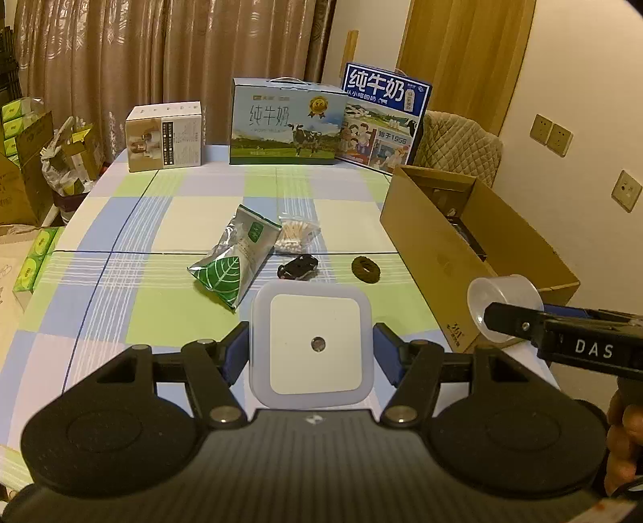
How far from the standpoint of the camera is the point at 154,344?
31.3 cm

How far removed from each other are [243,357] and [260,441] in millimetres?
76

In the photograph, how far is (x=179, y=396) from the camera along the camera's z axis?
27.2 cm

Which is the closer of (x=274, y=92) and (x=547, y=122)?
(x=274, y=92)

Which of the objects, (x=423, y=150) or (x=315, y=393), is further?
(x=423, y=150)

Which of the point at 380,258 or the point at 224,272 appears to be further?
the point at 380,258

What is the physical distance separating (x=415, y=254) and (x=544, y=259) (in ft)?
0.795

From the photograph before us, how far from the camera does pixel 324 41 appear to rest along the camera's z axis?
4.119ft

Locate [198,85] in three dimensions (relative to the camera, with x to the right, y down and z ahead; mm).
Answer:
(-603, -888, 1312)

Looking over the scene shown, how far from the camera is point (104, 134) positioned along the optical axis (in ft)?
4.227

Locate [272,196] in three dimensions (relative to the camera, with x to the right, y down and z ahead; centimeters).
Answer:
(-8.5, -12.3, 61.4)

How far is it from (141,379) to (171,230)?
462 millimetres

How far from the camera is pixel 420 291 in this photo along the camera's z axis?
459mm

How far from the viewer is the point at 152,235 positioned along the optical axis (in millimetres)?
460

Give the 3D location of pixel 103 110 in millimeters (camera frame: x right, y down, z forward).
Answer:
(-1145, -795, 1201)

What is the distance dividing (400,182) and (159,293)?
0.433m

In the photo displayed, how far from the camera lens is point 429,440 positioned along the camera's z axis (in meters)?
0.051

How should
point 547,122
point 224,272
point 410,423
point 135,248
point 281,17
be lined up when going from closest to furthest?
point 410,423, point 224,272, point 135,248, point 547,122, point 281,17

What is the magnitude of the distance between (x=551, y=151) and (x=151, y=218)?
1.134m

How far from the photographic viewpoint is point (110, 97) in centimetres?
116.9

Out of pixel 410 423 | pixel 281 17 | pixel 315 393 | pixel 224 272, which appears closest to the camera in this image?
pixel 410 423

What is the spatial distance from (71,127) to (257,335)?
1.322 m

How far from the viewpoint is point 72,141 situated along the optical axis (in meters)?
0.827
